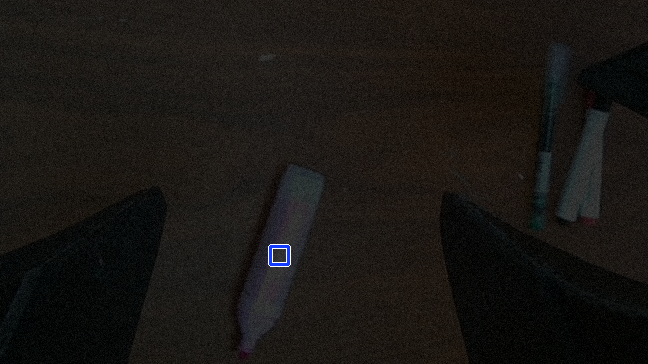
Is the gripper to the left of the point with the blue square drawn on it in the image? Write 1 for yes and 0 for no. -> 0
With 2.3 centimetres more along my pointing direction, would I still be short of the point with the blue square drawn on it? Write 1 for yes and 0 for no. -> 1
